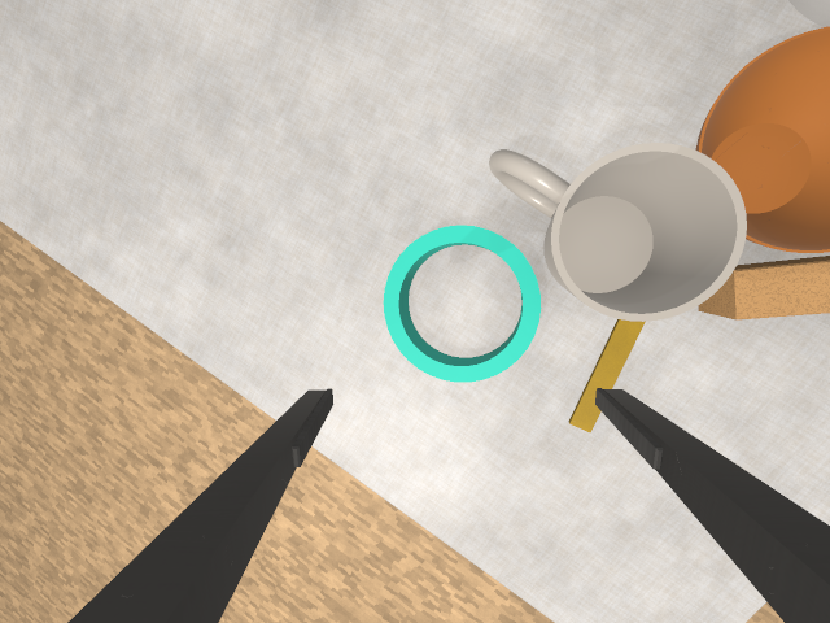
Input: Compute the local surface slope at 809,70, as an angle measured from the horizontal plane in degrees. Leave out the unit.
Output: 64
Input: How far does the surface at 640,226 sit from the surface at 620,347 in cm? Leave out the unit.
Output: 7.3
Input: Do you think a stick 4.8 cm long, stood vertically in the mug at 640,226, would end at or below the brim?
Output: Yep.
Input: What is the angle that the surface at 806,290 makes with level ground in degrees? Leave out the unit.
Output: 0
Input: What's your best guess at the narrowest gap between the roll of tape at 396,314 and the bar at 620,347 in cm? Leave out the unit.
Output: 4.4
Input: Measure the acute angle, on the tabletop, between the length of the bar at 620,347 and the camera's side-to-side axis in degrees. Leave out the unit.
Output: 69
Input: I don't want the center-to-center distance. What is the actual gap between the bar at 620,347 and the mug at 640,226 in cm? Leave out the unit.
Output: 0.8
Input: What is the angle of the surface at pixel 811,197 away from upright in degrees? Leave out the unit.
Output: 33
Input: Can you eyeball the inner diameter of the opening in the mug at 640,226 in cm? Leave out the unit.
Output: 6.4
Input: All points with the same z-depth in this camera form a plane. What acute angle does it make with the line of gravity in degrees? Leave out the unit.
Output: 75
